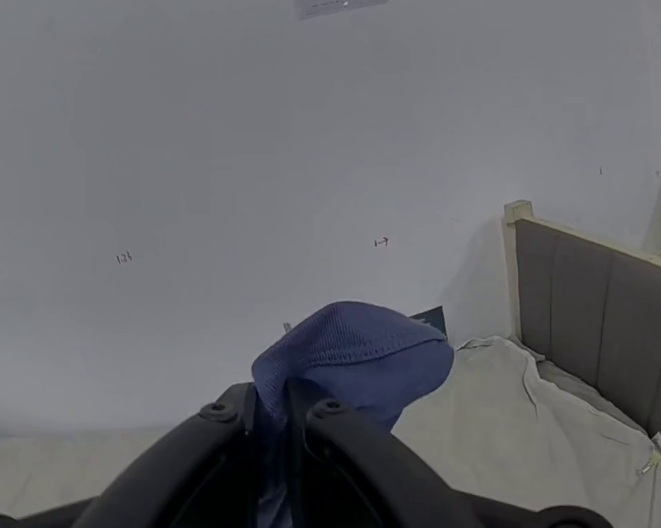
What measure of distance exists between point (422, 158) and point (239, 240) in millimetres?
481

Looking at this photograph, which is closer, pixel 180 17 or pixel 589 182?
pixel 180 17

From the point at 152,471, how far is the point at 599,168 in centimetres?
132.4

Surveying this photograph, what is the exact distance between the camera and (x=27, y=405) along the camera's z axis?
3.025ft

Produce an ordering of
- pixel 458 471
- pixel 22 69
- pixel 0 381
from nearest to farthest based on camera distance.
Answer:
pixel 458 471 < pixel 22 69 < pixel 0 381

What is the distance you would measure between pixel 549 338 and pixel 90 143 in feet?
3.762

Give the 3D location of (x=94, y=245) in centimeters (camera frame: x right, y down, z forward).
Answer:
(-56.9, -3.3, 83.7)

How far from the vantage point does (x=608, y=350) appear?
1.985 feet

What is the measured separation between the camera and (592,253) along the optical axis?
63.1 cm

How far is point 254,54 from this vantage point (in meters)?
0.785

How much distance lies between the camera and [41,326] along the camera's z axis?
0.866m

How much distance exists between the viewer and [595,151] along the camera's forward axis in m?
0.996

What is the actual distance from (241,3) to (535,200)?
915 mm

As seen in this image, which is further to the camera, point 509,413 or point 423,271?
point 423,271

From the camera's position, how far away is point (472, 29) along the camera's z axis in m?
0.848

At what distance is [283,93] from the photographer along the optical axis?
0.820 meters

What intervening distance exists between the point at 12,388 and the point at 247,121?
1068 mm

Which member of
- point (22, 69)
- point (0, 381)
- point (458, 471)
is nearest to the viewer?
point (458, 471)

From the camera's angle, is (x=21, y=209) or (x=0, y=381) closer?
(x=21, y=209)

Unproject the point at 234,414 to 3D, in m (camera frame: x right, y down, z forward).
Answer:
(-0.022, 0.037, 0.088)

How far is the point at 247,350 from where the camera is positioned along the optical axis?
0.971 metres

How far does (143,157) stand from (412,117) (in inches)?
25.34

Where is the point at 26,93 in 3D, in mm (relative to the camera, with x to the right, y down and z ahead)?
(-742, -406, 699)
